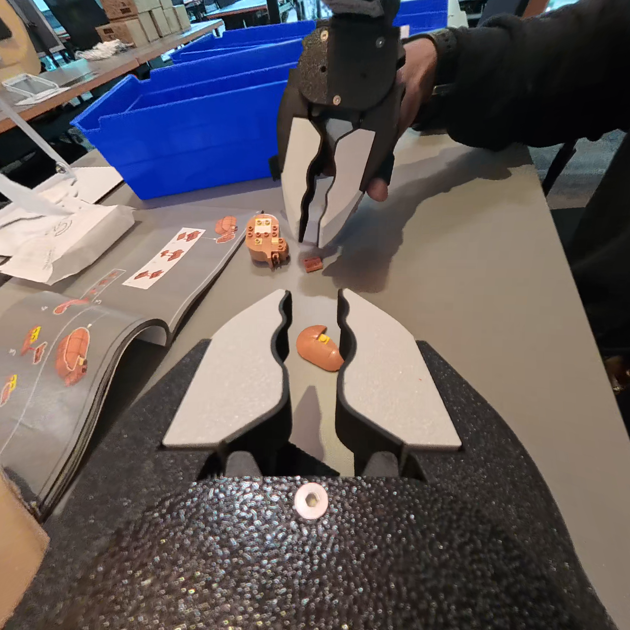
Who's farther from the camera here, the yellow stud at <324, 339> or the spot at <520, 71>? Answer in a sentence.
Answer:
As for the yellow stud at <324, 339> and the spot at <520, 71>, the farther away is the spot at <520, 71>.
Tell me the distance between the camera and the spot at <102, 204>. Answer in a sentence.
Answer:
The range from the camera to the spot at <102, 204> is 403 millimeters.
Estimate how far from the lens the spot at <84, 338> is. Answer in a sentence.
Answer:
The distance from the camera to the spot at <84, 338> comes out to 197 millimeters.
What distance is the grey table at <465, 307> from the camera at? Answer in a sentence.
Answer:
The z-distance from the camera to the grey table at <465, 307> is 214 millimeters.
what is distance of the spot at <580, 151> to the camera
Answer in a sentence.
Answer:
The spot at <580, 151> appears at a camera distance of 1656 millimeters.
